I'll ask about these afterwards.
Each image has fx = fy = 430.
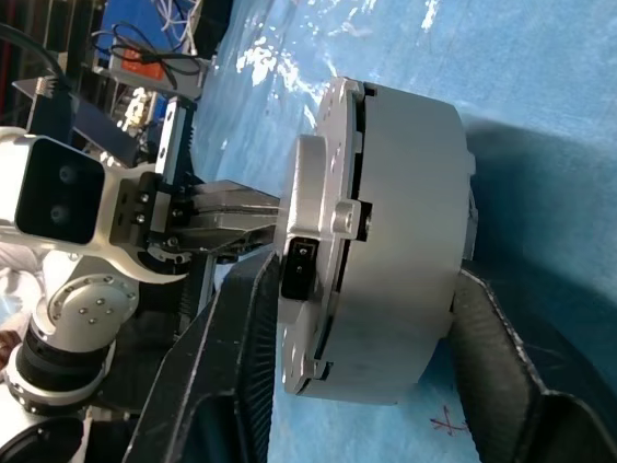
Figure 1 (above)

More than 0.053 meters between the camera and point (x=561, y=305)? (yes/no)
Yes
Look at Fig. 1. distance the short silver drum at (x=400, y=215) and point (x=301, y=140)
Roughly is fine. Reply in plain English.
approx 0.04 meters
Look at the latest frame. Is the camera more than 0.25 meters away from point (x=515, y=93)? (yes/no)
No
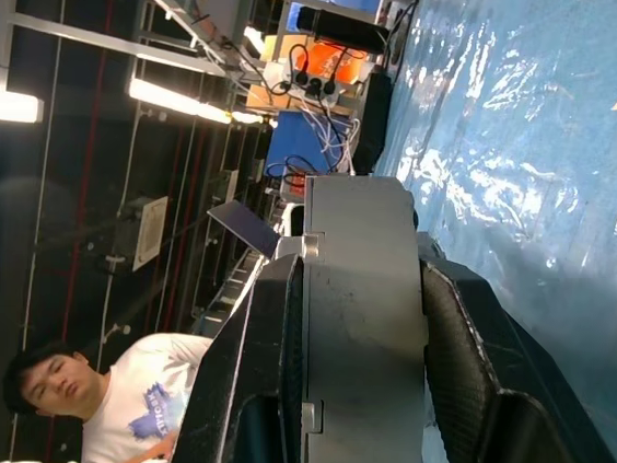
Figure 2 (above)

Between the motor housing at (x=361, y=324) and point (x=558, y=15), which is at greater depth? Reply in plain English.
point (x=558, y=15)
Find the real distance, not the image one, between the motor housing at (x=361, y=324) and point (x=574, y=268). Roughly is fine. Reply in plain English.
Best guess: 0.12 meters.
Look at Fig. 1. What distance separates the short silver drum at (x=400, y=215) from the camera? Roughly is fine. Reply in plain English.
I'd say 0.09 meters.
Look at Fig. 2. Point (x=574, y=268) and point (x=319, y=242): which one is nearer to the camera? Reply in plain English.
Should be point (x=319, y=242).
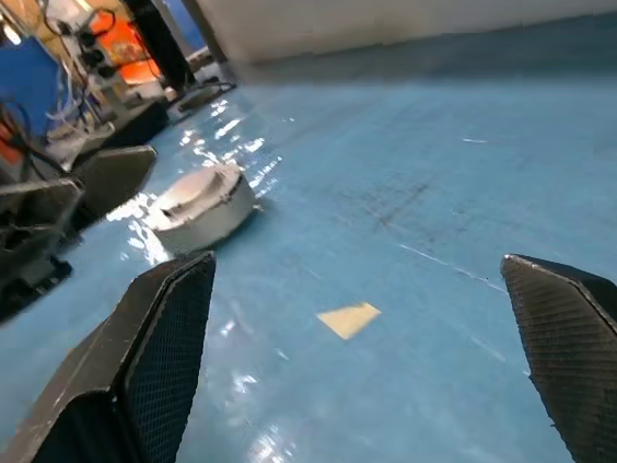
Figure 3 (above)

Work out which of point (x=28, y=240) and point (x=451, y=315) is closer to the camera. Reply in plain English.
Going with point (x=28, y=240).
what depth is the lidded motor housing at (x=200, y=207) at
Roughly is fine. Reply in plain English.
Roughly 0.35 meters.
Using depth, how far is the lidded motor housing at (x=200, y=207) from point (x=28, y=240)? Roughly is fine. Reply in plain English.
It comes to 0.20 meters.
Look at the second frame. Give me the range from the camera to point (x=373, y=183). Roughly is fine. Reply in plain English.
Point (x=373, y=183) sits about 0.10 meters away.
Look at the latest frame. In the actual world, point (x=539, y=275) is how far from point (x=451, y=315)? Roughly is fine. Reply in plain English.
About 0.12 meters apart.
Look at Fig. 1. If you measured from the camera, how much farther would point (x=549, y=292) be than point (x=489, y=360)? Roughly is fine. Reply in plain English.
Around 0.02 meters deeper.
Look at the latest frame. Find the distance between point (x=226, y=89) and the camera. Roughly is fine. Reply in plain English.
Roughly 0.85 meters from the viewpoint.
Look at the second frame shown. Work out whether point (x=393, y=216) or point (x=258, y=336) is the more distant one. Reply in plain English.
I'd go with point (x=393, y=216).
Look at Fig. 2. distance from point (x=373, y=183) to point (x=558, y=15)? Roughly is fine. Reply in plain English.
About 0.22 meters.
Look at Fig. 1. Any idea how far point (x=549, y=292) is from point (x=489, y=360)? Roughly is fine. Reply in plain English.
roughly 0.03 meters
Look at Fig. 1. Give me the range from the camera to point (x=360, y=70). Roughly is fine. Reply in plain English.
It's roughly 0.21 meters from the lens.
